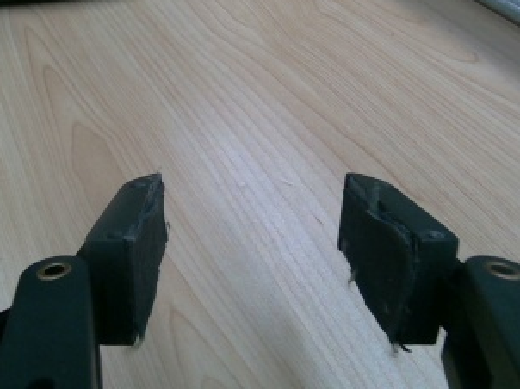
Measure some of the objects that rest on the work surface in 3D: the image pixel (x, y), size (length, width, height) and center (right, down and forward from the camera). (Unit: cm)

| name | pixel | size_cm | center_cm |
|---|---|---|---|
| black plastic object | [396, 252] | [4.9, 1.6, 8.6] | [3.5, 2.6, 13.1] |

